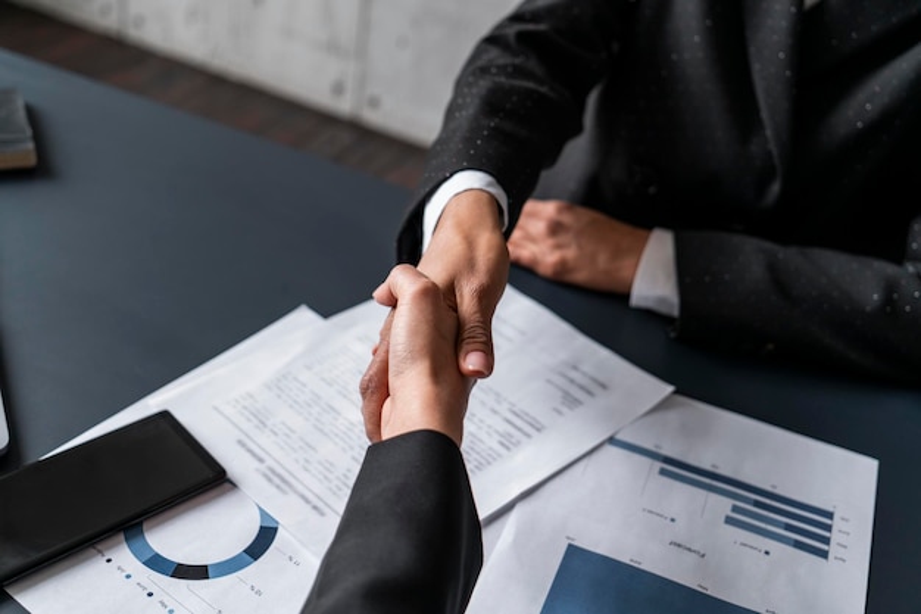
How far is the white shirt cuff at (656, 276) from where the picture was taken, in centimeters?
101.9 centimetres.
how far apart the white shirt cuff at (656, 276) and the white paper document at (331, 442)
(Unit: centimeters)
29.2 centimetres.
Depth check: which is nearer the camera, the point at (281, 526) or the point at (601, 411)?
The point at (281, 526).
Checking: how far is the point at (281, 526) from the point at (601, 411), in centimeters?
23.1 centimetres.
